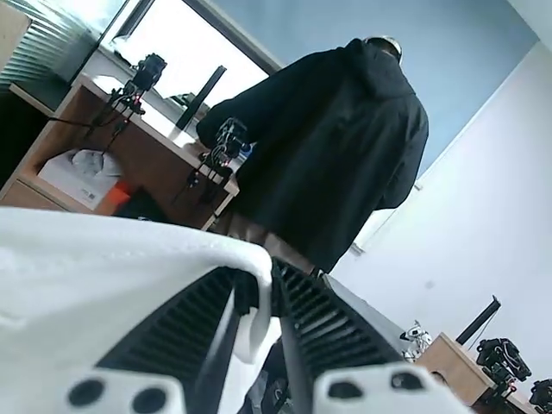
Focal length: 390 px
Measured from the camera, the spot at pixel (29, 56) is 1.475 metres away.
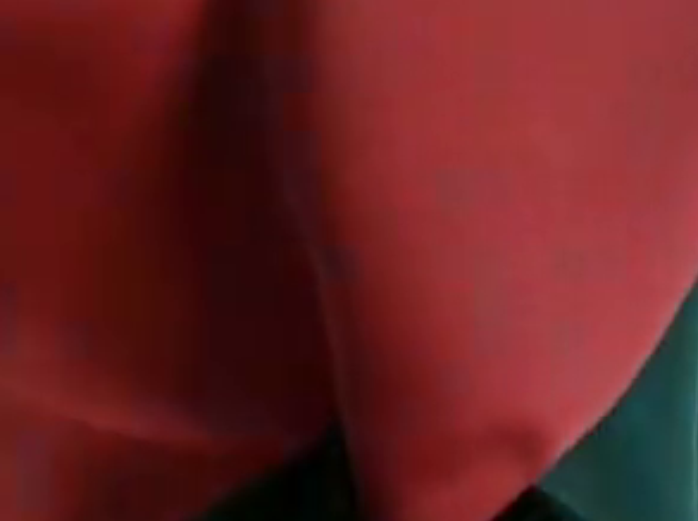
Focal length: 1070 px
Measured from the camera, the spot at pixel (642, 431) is 0.208 metres away.
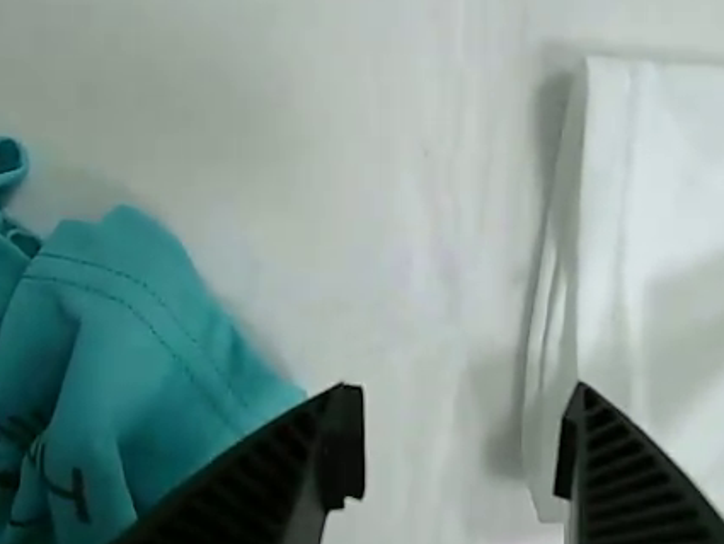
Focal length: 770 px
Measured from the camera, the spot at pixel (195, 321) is 0.203 metres away.
